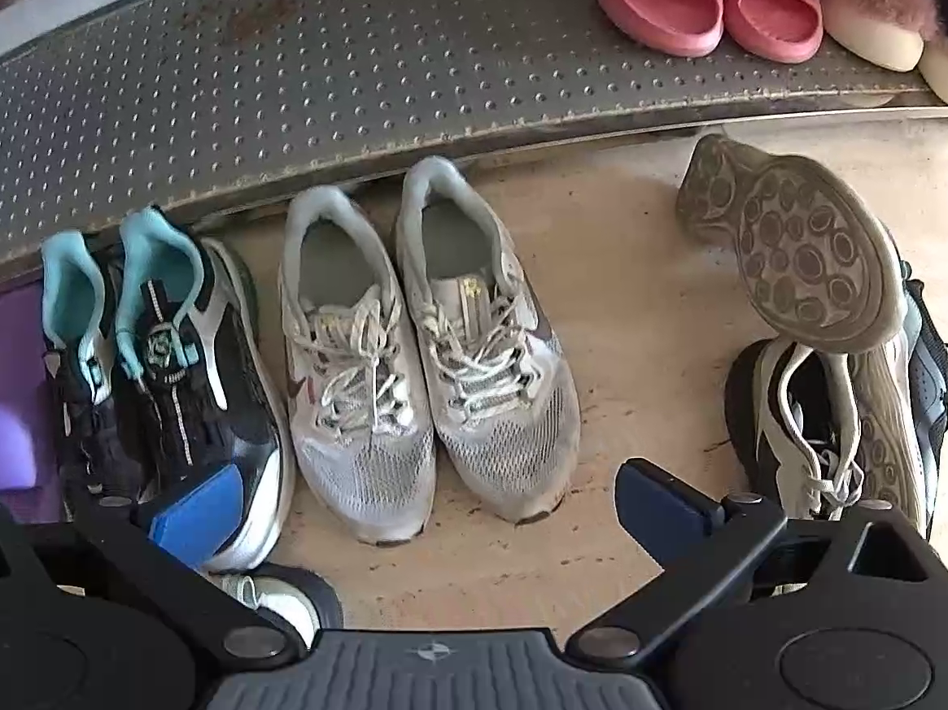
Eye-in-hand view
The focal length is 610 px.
I'm curious how wide the stray sneaker located at [507, 415] is. (in cm) around 9 cm
Find the real distance, not the image one, between the black sneaker located at [100, 452] and the stray sneaker located at [507, 415]. (in cm) around 28 cm
Estimate the camera's range to the black sneaker located at [100, 452]. (in cm) around 37 cm
From end to end, how long is the stray sneaker located at [507, 415]? (in cm) around 23 cm
